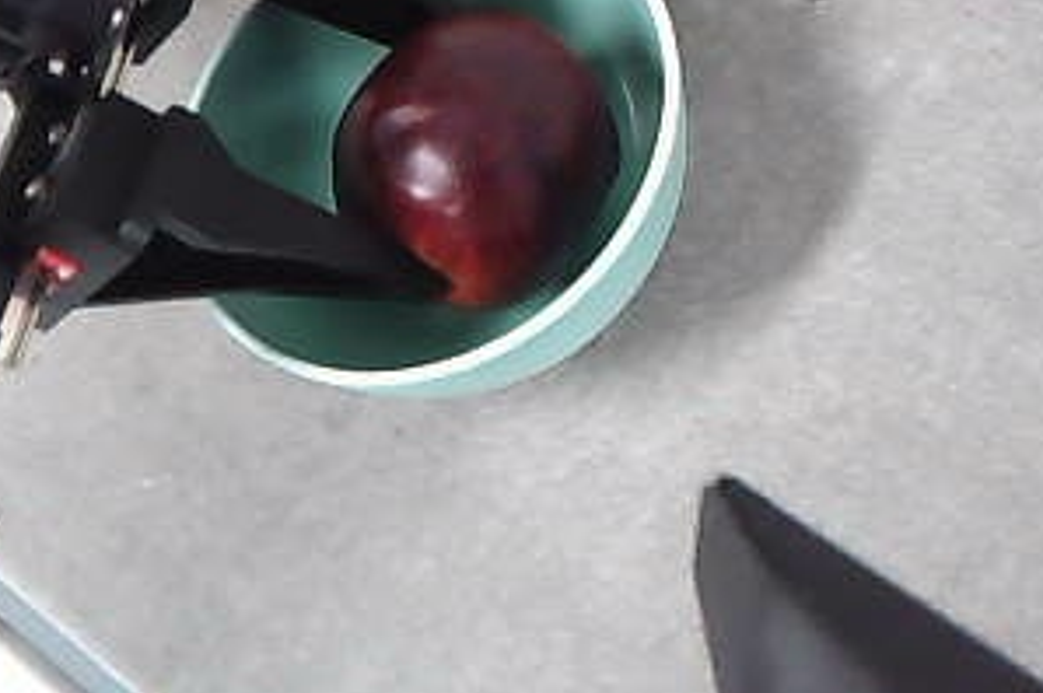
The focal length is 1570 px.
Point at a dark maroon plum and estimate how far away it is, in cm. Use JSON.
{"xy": [474, 152], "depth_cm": 30.6}
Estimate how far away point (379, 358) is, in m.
0.335
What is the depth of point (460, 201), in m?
0.307
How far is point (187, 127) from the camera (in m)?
0.290
